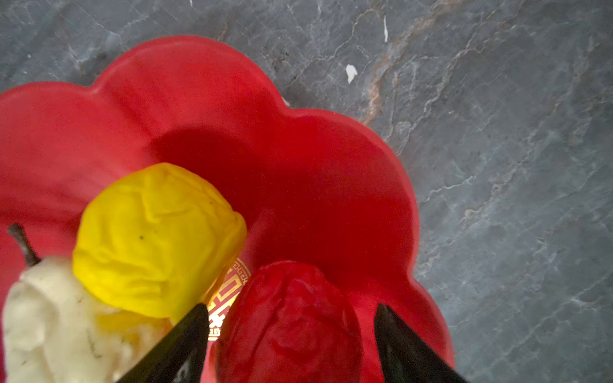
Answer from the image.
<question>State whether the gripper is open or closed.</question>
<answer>The gripper is open, with its two dark fingers apart.</answer>
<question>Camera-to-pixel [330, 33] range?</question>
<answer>5.5 inches</answer>
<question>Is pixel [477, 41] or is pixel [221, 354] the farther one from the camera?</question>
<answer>pixel [477, 41]</answer>
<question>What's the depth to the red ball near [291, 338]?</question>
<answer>3.1 inches</answer>
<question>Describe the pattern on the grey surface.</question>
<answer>Marble-like pale and brown veins</answer>
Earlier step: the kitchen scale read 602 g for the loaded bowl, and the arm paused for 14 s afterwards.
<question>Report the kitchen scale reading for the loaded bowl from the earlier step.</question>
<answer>The kitchen scale read 602 g for the loaded bowl.</answer>
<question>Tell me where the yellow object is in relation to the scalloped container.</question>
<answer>The yellow object is in the red scalloped container.</answer>
